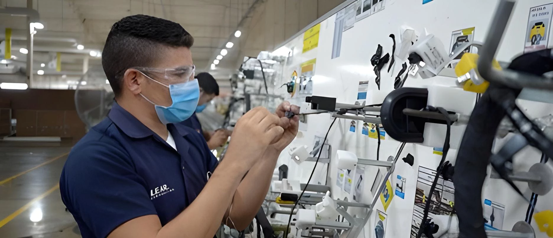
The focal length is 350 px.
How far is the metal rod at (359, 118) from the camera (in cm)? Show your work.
Edge pixels: (331, 114), (380, 121)
Actual span ≈ 16.0 cm
Span in pixels = √((380 − 331)² + (121 − 114)²) = 49 px
Distance from the camera = focal length × actual span ÷ span in pixels = 350 × 16.0 ÷ 49 = 114.3 cm
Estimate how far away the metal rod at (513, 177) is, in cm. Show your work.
Edge pixels: (489, 176), (540, 177)
Actual span ≈ 9.6 cm
Span in pixels = √((540 − 489)² + (177 − 176)²) = 51 px
Distance from the camera = focal length × actual span ÷ span in pixels = 350 × 9.6 ÷ 51 = 65.9 cm
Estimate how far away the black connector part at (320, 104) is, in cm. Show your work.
Edge pixels: (305, 101), (335, 105)
Actual span ≈ 9.6 cm
Span in pixels = √((335 − 305)² + (105 − 101)²) = 30 px
Distance from the camera = focal length × actual span ÷ span in pixels = 350 × 9.6 ÷ 30 = 112.0 cm
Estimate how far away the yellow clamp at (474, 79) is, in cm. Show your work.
Edge pixels: (495, 59), (472, 92)
Actual span ≈ 6.3 cm
Span in pixels = √((495 − 472)² + (92 − 59)²) = 40 px
Distance from the camera = focal length × actual span ÷ span in pixels = 350 × 6.3 ÷ 40 = 55.1 cm
